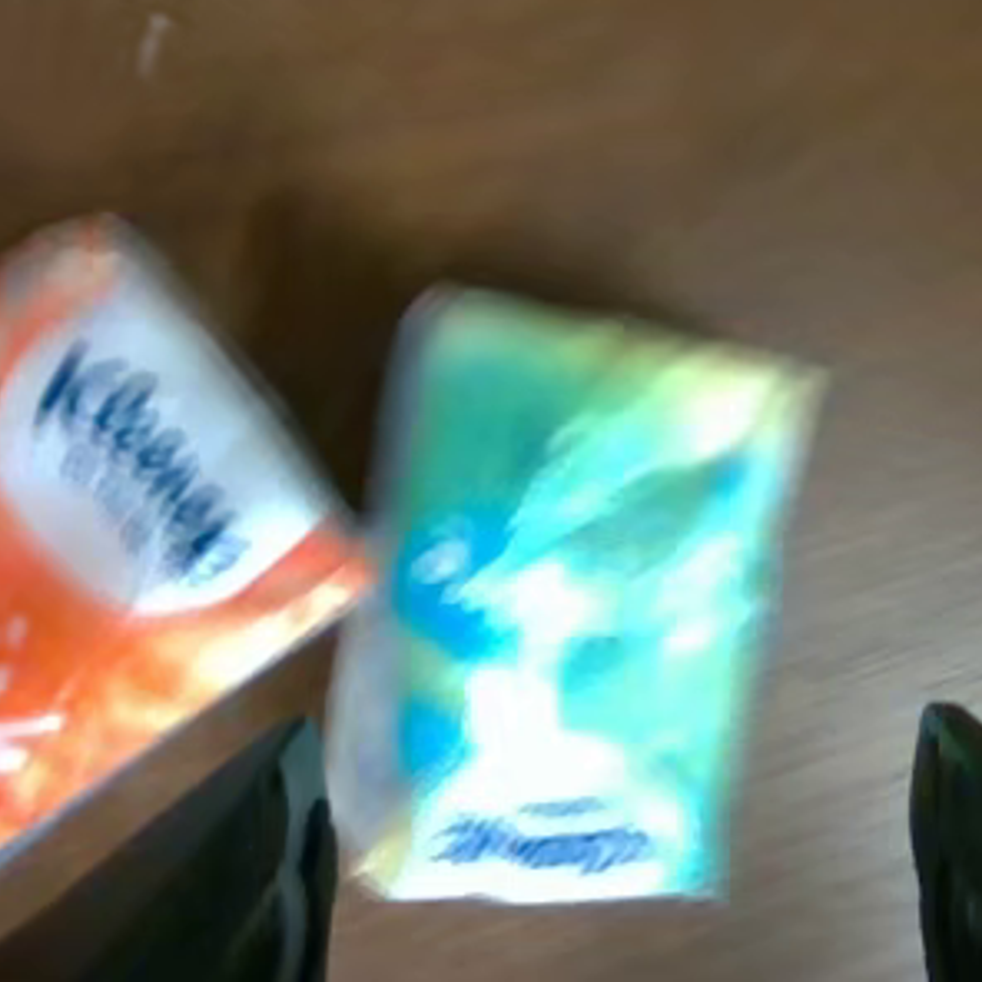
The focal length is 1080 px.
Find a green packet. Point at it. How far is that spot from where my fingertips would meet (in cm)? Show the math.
Where the fingertips would meet: at (616, 768), depth ≈ 9.5 cm
Green packet: at (592, 436), depth ≈ 13.7 cm
Forward = object depth − fingertip depth = 13.7 − 9.5 = 4.2 cm
Right of the fingertips ≈ -0.3 cm
Down from the fingertips ≈ -2.7 cm
Total distance = √(forward² + right² + down²) = √(4.2² + (-0.3)² + (-2.7)²) = 5.0 cm
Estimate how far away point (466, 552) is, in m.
0.13
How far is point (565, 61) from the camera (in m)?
0.16
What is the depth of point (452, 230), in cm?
16.0
